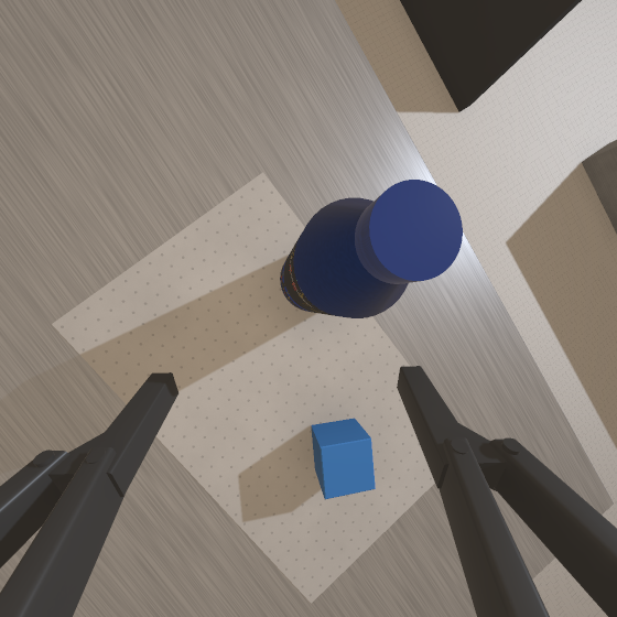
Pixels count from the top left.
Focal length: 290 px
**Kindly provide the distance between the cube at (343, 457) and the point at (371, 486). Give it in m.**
0.034m.

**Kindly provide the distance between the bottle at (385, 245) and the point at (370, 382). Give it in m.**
0.206m.

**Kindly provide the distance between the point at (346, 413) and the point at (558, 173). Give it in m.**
1.594m.

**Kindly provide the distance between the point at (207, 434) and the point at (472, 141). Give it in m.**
1.437m.

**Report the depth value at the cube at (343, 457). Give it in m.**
0.219m.

